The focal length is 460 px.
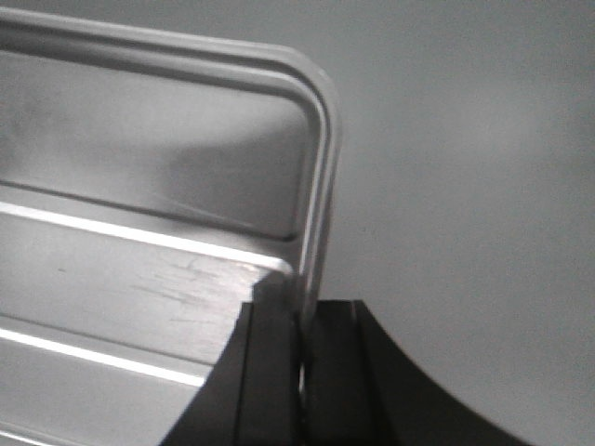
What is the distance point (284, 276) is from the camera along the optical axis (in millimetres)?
138

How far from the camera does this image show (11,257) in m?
0.154

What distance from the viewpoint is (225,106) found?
13.5 cm

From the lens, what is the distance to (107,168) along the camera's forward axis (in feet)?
0.470

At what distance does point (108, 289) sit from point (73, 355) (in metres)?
0.027

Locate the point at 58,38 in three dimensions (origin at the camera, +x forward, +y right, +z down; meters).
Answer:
(0.134, -0.070, -0.049)

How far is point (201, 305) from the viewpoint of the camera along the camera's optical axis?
15.0 cm

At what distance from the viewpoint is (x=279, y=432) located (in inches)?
2.78

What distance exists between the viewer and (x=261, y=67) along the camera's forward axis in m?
0.126

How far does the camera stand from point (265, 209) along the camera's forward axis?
13.9cm

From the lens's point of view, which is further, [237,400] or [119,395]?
[119,395]

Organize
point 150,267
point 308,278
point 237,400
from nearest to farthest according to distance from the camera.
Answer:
point 237,400 < point 308,278 < point 150,267

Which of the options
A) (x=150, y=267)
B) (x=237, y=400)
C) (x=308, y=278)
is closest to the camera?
(x=237, y=400)

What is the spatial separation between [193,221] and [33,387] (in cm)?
8.8

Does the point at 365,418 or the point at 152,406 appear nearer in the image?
the point at 365,418

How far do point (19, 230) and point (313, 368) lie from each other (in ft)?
0.383

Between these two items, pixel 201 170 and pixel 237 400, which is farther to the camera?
pixel 201 170

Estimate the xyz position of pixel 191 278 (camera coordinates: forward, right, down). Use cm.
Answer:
(14.8, -3.4, 2.3)

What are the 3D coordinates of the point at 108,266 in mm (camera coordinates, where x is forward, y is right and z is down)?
(152, -62, 19)

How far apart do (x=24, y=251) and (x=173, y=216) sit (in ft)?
0.175

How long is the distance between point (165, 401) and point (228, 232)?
67mm

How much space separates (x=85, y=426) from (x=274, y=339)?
113 millimetres

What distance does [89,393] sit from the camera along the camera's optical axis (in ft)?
0.534
